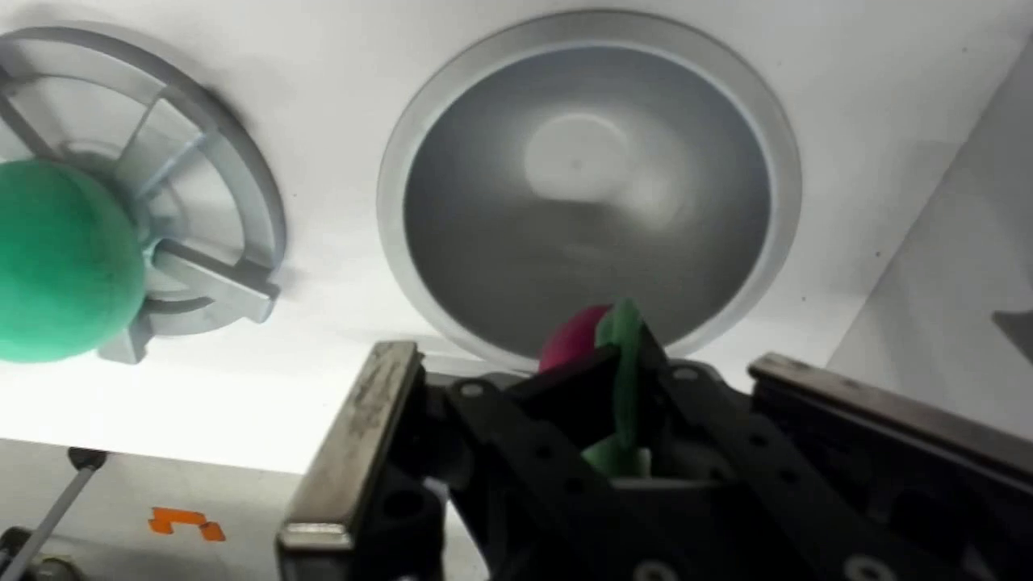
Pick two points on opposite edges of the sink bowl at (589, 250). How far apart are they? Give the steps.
Real size ≈ 15.4 cm
Edges: (378, 206), (800, 167)
Apparent size = sqrt((800 - 378)^2 + (206 - 167)^2) = 424 px
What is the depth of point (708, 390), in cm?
12.3
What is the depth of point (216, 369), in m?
0.296
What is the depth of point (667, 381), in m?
0.126
